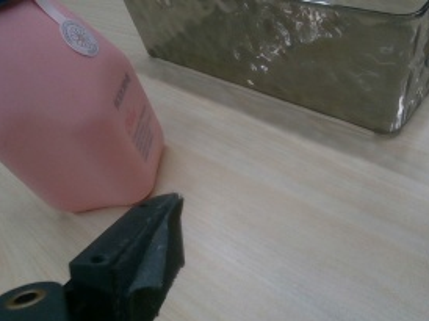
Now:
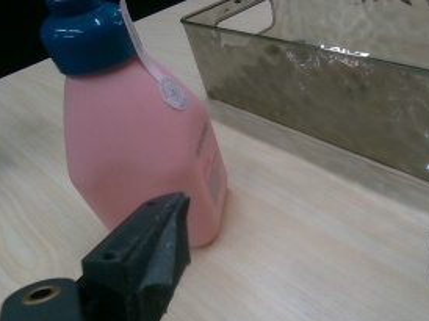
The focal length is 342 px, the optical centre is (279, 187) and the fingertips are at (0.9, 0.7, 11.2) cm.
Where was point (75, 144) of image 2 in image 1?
out of view
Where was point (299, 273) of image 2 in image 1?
[234, 223]
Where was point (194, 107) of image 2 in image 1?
[110, 55]
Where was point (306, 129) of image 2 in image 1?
[245, 82]
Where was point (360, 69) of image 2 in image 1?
[287, 11]
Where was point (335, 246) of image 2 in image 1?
[270, 195]
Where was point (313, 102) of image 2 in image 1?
[248, 52]
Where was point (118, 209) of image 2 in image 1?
[37, 169]
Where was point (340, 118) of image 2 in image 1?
[276, 67]
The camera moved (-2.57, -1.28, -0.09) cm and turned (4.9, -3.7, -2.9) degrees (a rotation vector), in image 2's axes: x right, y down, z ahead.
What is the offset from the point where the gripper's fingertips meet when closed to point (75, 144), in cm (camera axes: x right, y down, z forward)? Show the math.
Match in image 1: out of view, so can't triangulate
Depth by eye ≈ 15.9 cm
Right of the camera = (x − centre x) × depth / focal length = (75 − 279) × 15.9 / 342 = -9.5 cm
Down from the camera = (y − centre y) × depth / focal length = (144 − 187) × 15.9 / 342 = -2.0 cm
From the fingertips = (right, down, depth) − fingertips = (-9.5, -2.0, 15.9) − (0.9, 0.7, 11.2) = (-10.4, -2.7, 4.7) cm
Would closing now pinch that exact spot? no
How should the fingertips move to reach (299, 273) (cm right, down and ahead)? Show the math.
Match in image 1: (234, 223)
Lens distortion: small
With the camera's turn undone = (234, 223) rotated by (-4.9, 3.7, 2.9) degrees = (253, 251)
Disparity in x = 253 − 299 = -46 px
Pixels from centre = 253 − 279 = -26 px
Depth = (focal length × move right − pixels from centre × move ahead) / disparity = (342 × (-2.57) − (-26) × (-0.09)) / (-46) = (-878.94 − 2.34) / (-46) = -881.28 / (-46) = 19.2 cm
Right of the camera = (x − centre x) × depth / focal length = (299 − 279) × 19.2 / 342 = 1.1 cm
Down from the camera = (y − centre y) × depth / focal length = (273 − 187) × 19.2 / 342 = 4.8 cm
From the fingertips = (right, down, depth) − fingertips = (1.1, 4.8, 19.2) − (0.9, 0.7, 11.2) = (0.2, 4.1, 8.0) cm
Would closing now pinch that exact spot? no
